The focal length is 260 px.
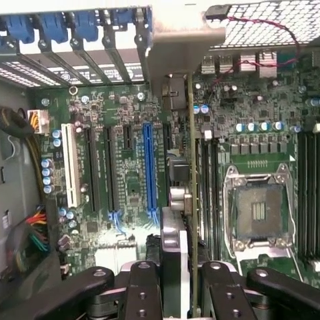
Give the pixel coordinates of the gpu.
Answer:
[191, 167]

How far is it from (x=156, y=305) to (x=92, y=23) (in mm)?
150

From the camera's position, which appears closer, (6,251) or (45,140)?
(6,251)

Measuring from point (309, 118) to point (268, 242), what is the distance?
0.460ft

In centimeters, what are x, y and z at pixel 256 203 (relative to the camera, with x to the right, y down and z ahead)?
(10.5, 4.8, 28.4)

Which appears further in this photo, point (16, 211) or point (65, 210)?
point (65, 210)

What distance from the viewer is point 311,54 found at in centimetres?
25.6

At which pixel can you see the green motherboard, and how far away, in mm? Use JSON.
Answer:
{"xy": [260, 126], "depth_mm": 271}

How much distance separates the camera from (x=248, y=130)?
0.27m

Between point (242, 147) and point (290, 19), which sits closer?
point (290, 19)

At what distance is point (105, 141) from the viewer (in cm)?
27.7

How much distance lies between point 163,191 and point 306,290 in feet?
0.65

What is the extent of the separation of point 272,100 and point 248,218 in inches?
5.07

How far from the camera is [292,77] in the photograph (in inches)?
10.82

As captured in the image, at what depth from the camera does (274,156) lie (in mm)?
280

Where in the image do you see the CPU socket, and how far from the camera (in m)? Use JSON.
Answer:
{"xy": [258, 214], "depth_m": 0.285}

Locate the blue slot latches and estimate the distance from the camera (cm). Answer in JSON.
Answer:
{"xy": [54, 27], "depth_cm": 15.2}

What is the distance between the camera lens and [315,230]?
0.941 ft

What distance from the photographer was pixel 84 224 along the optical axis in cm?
28.4

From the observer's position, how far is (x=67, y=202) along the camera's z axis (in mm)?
280

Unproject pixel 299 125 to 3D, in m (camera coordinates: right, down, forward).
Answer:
(0.149, -0.037, 0.278)
